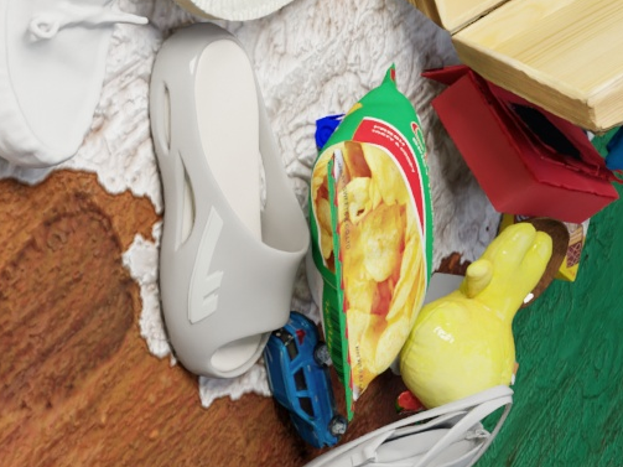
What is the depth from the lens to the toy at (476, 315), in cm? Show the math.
Edge pixels: (505, 227), (450, 402)
Real span across the view ≈ 16.5 cm
Span in pixels = √((505 - 450)² + (402 - 227)²) = 183 px
Focal length ≈ 1140 px
Depth = focal length · real span / span in pixels = 1140 · 16.5 / 183 = 102.8 cm
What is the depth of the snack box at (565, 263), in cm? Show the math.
Edge pixels: (498, 229), (585, 240)
Real span across the view ≈ 9.9 cm
Span in pixels = √((585 - 498)² + (240 - 229)²) = 88 px
Depth = focal length · real span / span in pixels = 1140 · 9.9 / 88 = 128.2 cm
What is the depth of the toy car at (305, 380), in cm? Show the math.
Edge pixels: (292, 312), (329, 447)
Real span across the view ≈ 11.4 cm
Span in pixels = √((329 - 292)² + (447 - 312)²) = 140 px
Depth = focal length · real span / span in pixels = 1140 · 11.4 / 140 = 92.8 cm
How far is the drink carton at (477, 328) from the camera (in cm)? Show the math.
Edge pixels: (471, 262), (470, 395)
Real span across the view ≈ 13.4 cm
Span in pixels = √((471 - 470)² + (395 - 262)²) = 133 px
Depth = focal length · real span / span in pixels = 1140 · 13.4 / 133 = 114.9 cm
